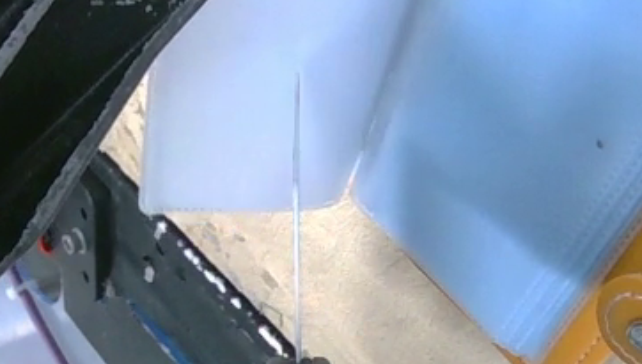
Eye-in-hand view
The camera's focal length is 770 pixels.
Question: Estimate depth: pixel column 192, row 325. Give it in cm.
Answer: 32.5

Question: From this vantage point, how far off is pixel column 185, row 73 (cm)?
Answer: 16.5

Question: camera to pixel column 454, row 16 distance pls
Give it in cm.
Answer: 16.1

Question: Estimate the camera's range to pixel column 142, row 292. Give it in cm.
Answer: 35.2

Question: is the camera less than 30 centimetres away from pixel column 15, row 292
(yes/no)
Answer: No

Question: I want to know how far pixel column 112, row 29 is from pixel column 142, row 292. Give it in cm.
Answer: 23.4

